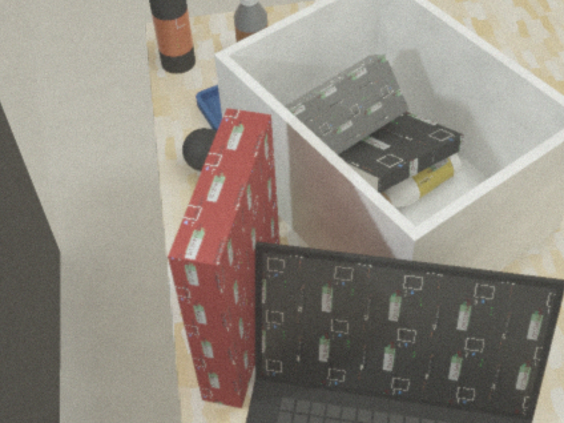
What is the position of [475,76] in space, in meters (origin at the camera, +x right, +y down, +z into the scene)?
(0.268, -0.187, 1.194)

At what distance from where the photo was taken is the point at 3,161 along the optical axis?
1.616 metres

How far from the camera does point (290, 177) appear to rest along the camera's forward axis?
3.807 feet

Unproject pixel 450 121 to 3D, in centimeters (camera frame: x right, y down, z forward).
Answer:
(25.4, -13.5, 130.0)

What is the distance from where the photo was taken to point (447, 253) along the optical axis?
103.8 centimetres

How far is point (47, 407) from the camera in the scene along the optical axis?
1.684 meters

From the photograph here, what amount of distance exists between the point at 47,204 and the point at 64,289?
0.268 meters

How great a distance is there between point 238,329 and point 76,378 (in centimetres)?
96.6

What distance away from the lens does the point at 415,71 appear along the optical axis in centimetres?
130.8

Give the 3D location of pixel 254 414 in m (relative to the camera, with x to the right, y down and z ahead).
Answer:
(-0.033, 0.248, 1.061)

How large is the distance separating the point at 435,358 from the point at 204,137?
48.7 centimetres

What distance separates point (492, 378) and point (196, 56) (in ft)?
2.544

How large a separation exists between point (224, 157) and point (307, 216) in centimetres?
27.9

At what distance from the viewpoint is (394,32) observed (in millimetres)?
1303

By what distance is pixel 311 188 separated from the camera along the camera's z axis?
3.673 feet

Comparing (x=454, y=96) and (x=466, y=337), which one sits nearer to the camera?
(x=466, y=337)

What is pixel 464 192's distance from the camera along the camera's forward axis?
127.8 cm

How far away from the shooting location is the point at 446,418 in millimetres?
1048

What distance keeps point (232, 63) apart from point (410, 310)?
1.354 ft
